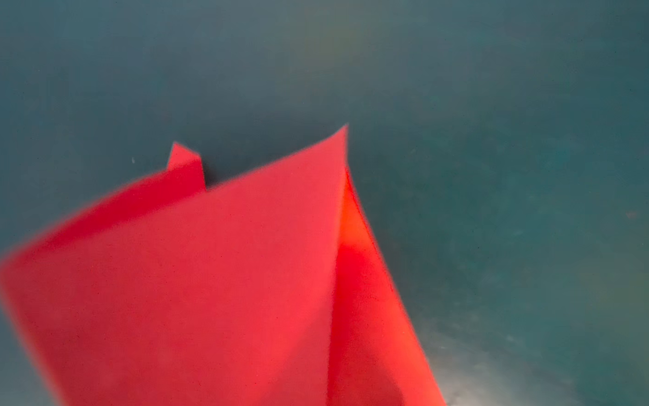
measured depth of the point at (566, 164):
11.0 centimeters
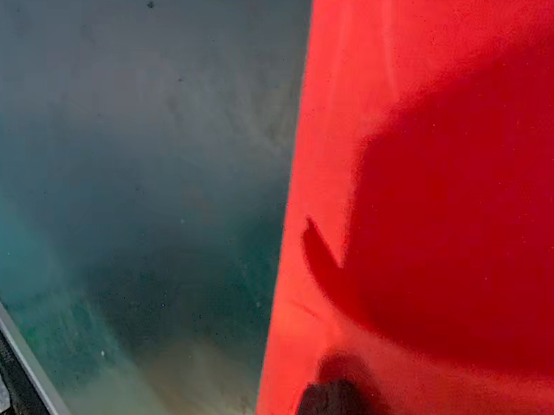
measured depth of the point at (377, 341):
8.6 centimeters
